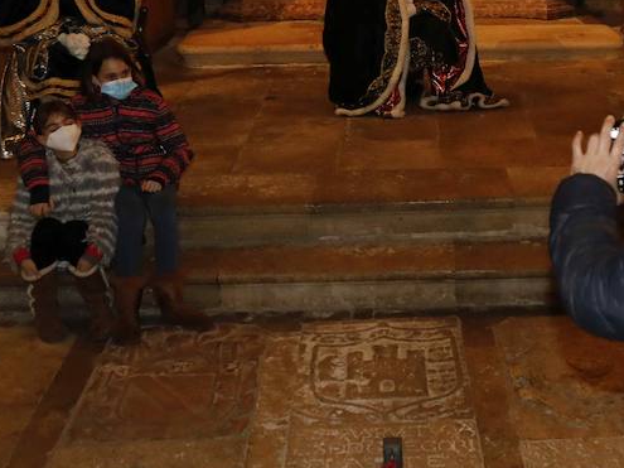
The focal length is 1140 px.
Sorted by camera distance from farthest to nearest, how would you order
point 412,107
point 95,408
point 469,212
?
point 412,107 > point 469,212 > point 95,408

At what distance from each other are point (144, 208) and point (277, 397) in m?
1.13

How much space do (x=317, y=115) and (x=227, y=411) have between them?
140 inches

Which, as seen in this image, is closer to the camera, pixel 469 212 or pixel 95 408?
pixel 95 408

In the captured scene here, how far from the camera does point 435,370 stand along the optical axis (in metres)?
5.02

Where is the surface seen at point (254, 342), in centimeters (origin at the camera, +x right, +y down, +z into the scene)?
(-26, 49, 539)

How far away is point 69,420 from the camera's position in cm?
480

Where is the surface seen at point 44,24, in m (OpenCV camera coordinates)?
(-1.50, -1.19, 6.53)

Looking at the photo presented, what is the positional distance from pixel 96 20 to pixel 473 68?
2.74m

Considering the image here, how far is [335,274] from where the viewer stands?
5.68 meters

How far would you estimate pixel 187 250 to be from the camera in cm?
611

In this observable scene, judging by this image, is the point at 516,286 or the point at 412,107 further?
the point at 412,107

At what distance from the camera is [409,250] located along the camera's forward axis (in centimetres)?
593

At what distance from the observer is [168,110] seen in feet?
17.3

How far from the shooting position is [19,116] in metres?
7.11

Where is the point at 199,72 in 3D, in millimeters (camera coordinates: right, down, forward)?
(-924, -1345, 9522)

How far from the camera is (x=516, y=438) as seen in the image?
4.45 meters

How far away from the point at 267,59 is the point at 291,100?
139cm

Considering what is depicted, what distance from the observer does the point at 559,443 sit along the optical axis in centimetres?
438

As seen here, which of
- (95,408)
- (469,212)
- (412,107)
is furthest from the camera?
(412,107)

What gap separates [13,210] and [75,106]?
21.6 inches

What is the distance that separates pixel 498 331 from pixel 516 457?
3.65 feet
